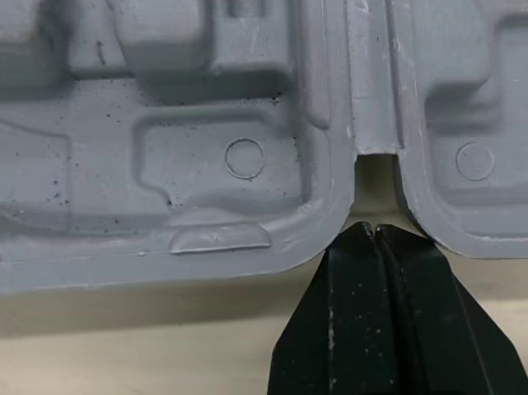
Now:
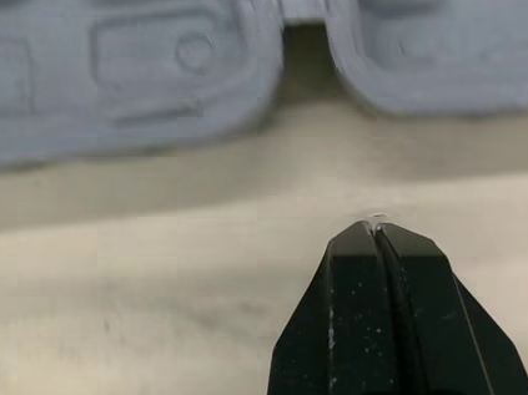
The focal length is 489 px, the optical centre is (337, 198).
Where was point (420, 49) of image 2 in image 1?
[478, 172]
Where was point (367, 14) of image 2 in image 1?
[430, 136]
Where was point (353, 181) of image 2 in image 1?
hidden
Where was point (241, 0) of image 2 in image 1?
[313, 128]
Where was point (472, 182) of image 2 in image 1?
[515, 301]
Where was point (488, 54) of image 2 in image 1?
out of view
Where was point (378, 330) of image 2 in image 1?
on the gripper
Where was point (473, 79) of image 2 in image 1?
out of view
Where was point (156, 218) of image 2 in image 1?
[195, 328]
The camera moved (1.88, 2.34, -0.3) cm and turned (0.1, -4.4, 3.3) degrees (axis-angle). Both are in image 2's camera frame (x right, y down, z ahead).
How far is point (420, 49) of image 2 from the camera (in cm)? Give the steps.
In image 1: (478, 172)
Lens distortion: small
With the camera's turn undone = (478, 172) rotated by (-0.1, 4.4, -3.3) degrees = (518, 163)
Disparity in y = 163 - 49 = 114 px
Pixels from centre = 163 - 198 = -35 px
Depth = (focal length * move down - pixels from centre * move ahead) / disparity = (489 * 2.34 - (-35) * (-0.3)) / 114 = (1144.26 - 10.5) / 114 = 1133.76 / 114 = 9.9 cm
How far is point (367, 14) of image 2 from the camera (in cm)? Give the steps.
In image 1: (430, 136)
Lens distortion: small
With the camera's turn undone = (430, 136) rotated by (-0.1, 4.4, -3.3) degrees = (466, 129)
Disparity in y = 129 - 14 = 115 px
Pixels from centre = 129 - 198 = -69 px
Depth = (focal length * move down - pixels from centre * move ahead) / disparity = (489 * 2.34 - (-69) * (-0.3)) / 115 = (1144.26 - 20.7) / 115 = 1123.56 / 115 = 9.8 cm
